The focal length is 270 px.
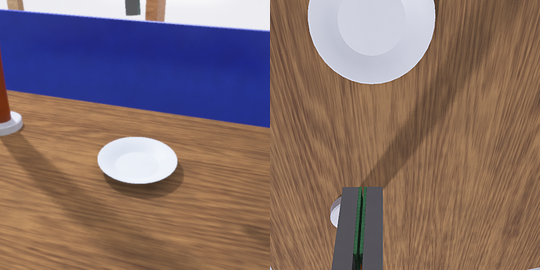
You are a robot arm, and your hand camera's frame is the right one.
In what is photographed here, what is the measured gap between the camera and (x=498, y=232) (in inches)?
27.04

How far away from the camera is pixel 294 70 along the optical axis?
351mm

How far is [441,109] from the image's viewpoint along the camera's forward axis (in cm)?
44.0

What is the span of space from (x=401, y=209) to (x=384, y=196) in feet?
0.189

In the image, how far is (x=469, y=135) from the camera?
484 mm

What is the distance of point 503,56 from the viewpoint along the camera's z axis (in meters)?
0.412

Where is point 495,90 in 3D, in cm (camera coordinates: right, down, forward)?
(14.7, -7.3, 44.3)

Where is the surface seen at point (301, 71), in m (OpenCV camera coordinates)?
(-0.140, -0.086, 0.354)

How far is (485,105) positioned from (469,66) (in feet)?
0.266

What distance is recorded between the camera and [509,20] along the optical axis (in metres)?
0.382

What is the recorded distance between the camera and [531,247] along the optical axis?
2.516 ft

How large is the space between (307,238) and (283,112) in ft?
0.984

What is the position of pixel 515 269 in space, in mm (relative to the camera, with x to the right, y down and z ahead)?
(330, 404, 820)

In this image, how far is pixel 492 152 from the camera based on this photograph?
523mm

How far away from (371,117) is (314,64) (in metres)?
0.117

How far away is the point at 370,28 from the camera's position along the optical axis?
34.1 centimetres

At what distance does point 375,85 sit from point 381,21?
0.297 ft
